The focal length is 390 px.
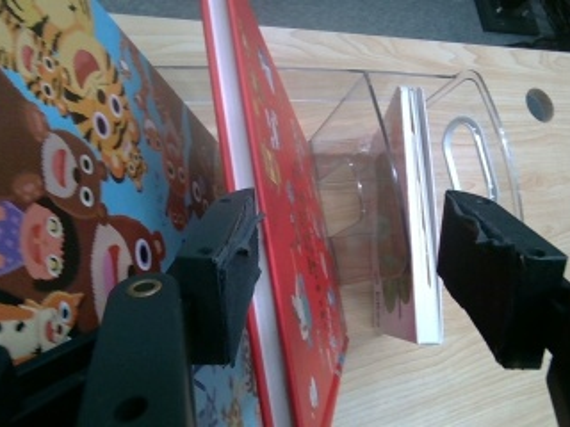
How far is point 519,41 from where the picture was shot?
1.500 meters

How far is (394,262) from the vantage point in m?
0.264

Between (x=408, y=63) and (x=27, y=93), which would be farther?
(x=408, y=63)

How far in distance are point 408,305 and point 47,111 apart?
0.717 ft

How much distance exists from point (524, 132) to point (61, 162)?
0.529 m

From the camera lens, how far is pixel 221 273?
0.073 m

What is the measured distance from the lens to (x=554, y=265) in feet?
0.217

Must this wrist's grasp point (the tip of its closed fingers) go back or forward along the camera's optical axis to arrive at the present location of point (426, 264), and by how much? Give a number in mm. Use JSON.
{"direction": "forward", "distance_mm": 128}

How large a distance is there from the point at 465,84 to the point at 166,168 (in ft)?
0.749

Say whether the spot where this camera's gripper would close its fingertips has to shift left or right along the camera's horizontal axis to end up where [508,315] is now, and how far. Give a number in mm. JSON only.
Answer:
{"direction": "right", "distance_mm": 26}

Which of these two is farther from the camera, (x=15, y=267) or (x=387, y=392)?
(x=387, y=392)

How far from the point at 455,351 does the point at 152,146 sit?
35.1 centimetres

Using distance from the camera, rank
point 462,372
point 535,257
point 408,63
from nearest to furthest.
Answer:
1. point 535,257
2. point 462,372
3. point 408,63

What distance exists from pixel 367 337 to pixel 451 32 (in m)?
1.455

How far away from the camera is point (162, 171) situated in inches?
6.96

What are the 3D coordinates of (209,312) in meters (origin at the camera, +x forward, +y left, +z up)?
(0.075, 0.014, -0.019)

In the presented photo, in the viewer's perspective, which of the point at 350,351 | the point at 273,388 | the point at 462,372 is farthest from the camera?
the point at 462,372

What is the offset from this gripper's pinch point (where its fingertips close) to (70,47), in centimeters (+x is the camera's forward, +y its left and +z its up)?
(0.9, 8.2, 5.2)

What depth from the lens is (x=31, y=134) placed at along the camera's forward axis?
0.317ft

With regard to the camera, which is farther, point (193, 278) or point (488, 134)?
point (488, 134)

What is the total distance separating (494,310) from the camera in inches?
3.02

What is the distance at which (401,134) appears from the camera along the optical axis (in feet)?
0.871

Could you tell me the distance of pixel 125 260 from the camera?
13.0 centimetres

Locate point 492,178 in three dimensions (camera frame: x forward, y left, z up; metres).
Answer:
(0.267, -0.149, 0.025)

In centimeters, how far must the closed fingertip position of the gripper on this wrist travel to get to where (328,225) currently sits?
26.0

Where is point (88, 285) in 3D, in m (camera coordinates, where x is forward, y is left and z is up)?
(0.108, 0.053, -0.020)

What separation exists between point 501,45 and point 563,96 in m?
1.179
